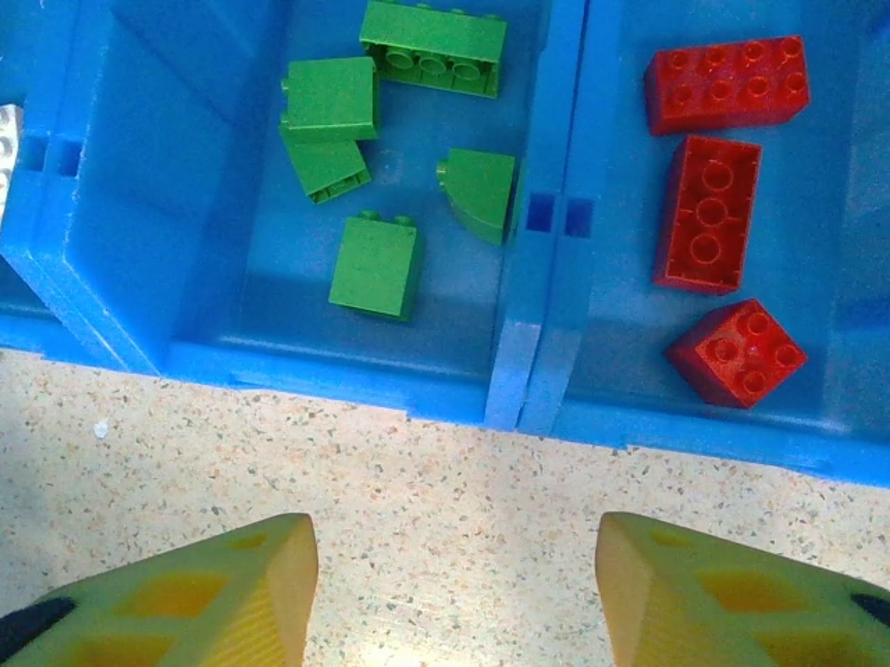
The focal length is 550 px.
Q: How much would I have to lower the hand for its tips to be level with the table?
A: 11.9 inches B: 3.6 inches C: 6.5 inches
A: C
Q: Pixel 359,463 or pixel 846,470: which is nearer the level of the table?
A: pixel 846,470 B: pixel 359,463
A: B
